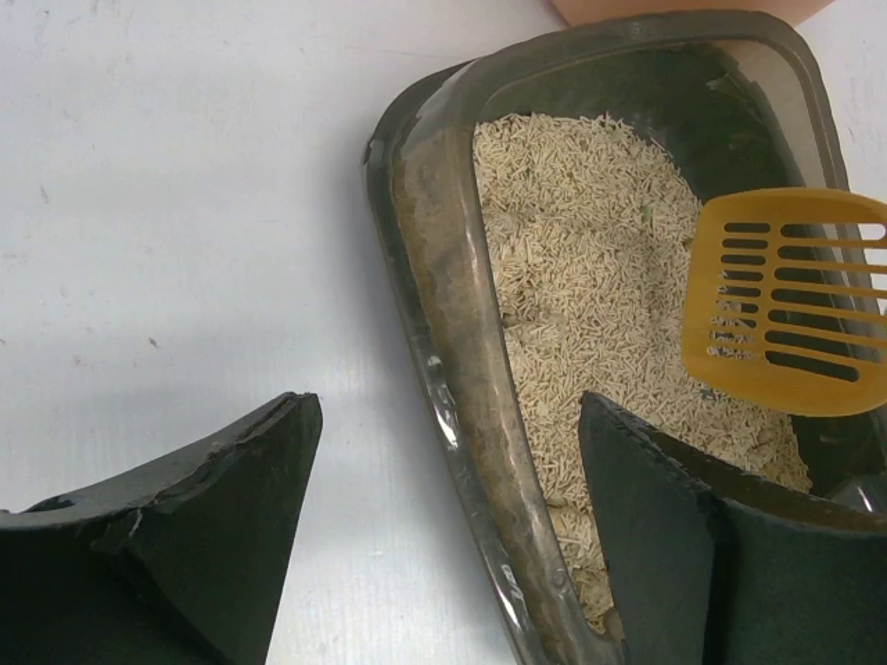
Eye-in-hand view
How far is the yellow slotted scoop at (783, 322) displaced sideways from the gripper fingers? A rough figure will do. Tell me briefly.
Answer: I'd say 7 in right.
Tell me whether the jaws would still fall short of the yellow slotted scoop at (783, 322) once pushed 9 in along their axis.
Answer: nope
